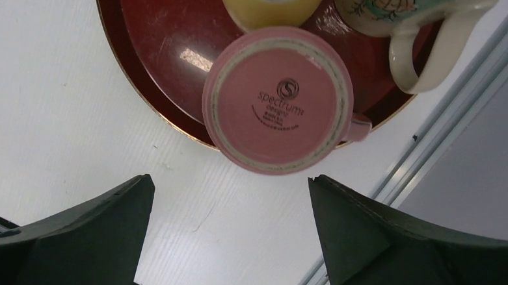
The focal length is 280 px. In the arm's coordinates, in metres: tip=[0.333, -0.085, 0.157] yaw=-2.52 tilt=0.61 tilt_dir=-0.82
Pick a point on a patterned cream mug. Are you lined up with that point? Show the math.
Patterned cream mug: pixel (382, 12)
Where the gripper would land if lowered vertically: (234, 167)
Error right in the picture ≈ 0.096 m
Error up in the picture ≈ 0.094 m
Picture right, in the arm's axes = (cos(yaw), sin(yaw)) = (cos(-2.52), sin(-2.52)) = (-0.813, -0.582)
Picture up, in the arm's axes = (-sin(yaw), cos(yaw)) = (0.582, -0.813)
Move = error right × picture right + error up × picture up = 0.096 × (-0.813, -0.582) + 0.094 × (0.582, -0.813) = (-0.023, -0.132) m
New position = tip + move = (0.333, -0.085) + (-0.023, -0.132) = (0.310, -0.217) m
Distance to move = √((-0.023)² + (-0.132)²) = 0.134 m
Lined up (within 0.02 m)? 0.134 ≥ 0.02, so no
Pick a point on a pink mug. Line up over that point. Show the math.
Pink mug: pixel (279, 116)
Where the gripper would land if lowered vertically: (234, 167)
Error right in the picture ≈ 0.026 m
Error up in the picture ≈ 0.031 m
Picture right, in the arm's axes = (cos(yaw), sin(yaw)) = (cos(-2.52), sin(-2.52)) = (-0.813, -0.582)
Picture up, in the arm's axes = (-sin(yaw), cos(yaw)) = (0.582, -0.813)
Move = error right × picture right + error up × picture up = 0.026 × (-0.813, -0.582) + 0.031 × (0.582, -0.813) = (-0.003, -0.040) m
New position = tip + move = (0.333, -0.085) + (-0.003, -0.040) = (0.330, -0.125) m
Distance to move = √((-0.003)² + (-0.040)²) = 0.040 m
Already lined up (within 0.02 m)? 0.040 ≥ 0.02, so no
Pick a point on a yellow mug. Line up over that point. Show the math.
Yellow mug: pixel (259, 8)
Where the gripper would land if lowered vertically: (234, 167)
Error right in the picture ≈ 0.014 m
Error up in the picture ≈ 0.091 m
Picture right, in the arm's axes = (cos(yaw), sin(yaw)) = (cos(-2.52), sin(-2.52)) = (-0.813, -0.582)
Picture up, in the arm's axes = (-sin(yaw), cos(yaw)) = (0.582, -0.813)
Move = error right × picture right + error up × picture up = 0.014 × (-0.813, -0.582) + 0.091 × (0.582, -0.813) = (0.042, -0.082) m
New position = tip + move = (0.333, -0.085) + (0.042, -0.082) = (0.375, -0.167) m
Distance to move = √(0.042² + (-0.082)²) = 0.092 m
Already lined up (within 0.02 m)? 0.092 ≥ 0.02, so no
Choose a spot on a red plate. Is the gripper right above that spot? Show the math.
Red plate: pixel (170, 28)
Where the gripper would land if lowered vertically: (234, 167)
Error right in the picture ≈ -0.070 m
Error up in the picture ≈ 0.093 m
Picture right, in the arm's axes = (cos(yaw), sin(yaw)) = (cos(-2.52), sin(-2.52)) = (-0.813, -0.582)
Picture up, in the arm's axes = (-sin(yaw), cos(yaw)) = (0.582, -0.813)
Move = error right × picture right + error up × picture up = -0.070 × (-0.813, -0.582) + 0.093 × (0.582, -0.813) = (0.111, -0.035) m
New position = tip + move = (0.333, -0.085) + (0.111, -0.035) = (0.444, -0.120) m
Distance to move = √(0.111² + (-0.035)²) = 0.116 m
Lined up (within 0.02 m)? 0.116 ≥ 0.02, so no
